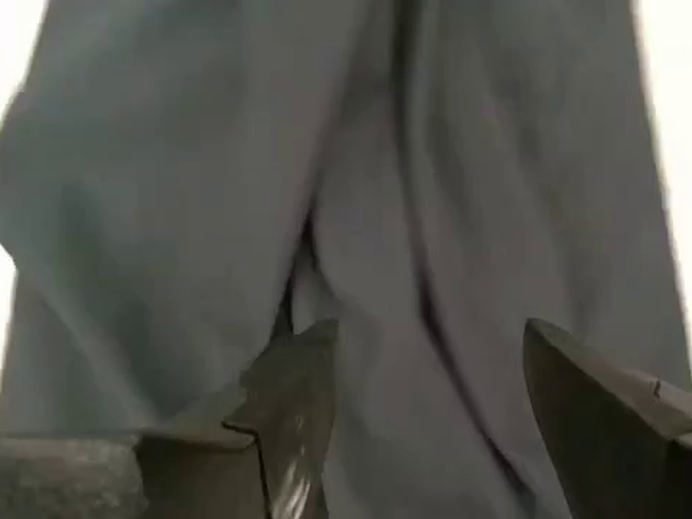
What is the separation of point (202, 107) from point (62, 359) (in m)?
0.115

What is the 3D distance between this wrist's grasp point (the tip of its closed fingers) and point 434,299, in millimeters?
88

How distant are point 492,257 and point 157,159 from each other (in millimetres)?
145

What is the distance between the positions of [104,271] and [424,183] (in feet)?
0.441

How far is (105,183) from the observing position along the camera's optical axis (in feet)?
0.640

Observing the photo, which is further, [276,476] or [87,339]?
[87,339]

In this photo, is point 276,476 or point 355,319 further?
point 355,319

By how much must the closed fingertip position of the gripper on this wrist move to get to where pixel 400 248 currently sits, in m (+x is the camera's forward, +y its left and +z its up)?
(0.090, -0.003, 0.024)

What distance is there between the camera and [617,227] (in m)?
0.198

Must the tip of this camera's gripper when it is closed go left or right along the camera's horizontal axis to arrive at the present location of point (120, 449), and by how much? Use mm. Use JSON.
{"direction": "left", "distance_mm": 37}

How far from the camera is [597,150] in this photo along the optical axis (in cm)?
20.1

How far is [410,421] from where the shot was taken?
0.189 metres

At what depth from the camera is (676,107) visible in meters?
0.202

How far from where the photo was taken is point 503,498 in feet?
0.613

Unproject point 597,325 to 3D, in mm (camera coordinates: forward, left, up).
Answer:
(193, -110, -29)

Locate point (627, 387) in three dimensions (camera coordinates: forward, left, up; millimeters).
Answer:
(68, -44, -20)

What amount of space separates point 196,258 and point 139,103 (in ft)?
0.226

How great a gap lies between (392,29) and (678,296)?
173mm

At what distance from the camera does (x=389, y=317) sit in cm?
19.2

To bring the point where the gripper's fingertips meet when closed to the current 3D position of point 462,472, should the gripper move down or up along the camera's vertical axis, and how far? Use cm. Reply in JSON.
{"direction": "down", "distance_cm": 6.9}

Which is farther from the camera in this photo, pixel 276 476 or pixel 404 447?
pixel 404 447

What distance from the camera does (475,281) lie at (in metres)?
0.195

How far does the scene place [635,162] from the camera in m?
0.201

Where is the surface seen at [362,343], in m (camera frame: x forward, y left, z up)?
(0.191, -0.007, -0.034)

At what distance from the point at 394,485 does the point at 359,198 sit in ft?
0.393
